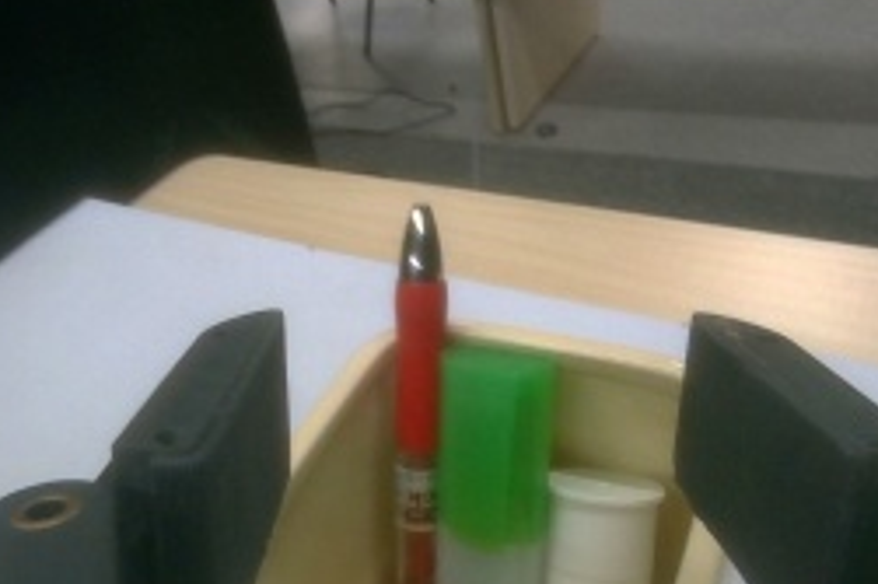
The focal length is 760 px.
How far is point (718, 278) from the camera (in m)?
0.36
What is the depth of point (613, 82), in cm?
192.5
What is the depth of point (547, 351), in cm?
16.5
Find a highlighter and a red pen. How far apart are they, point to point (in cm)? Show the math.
Highlighter: at (494, 379), depth ~ 15.9 cm
Red pen: at (418, 288), depth ~ 16.4 cm
Offset across the image ~ 2.5 cm
Depth offset = 16.4 - 15.9 = 0.5 cm
Straight-line distance = sqrt(offset across the image**2 + depth offset**2) = sqrt(2.5**2 + 0.5**2) = 2.5 cm
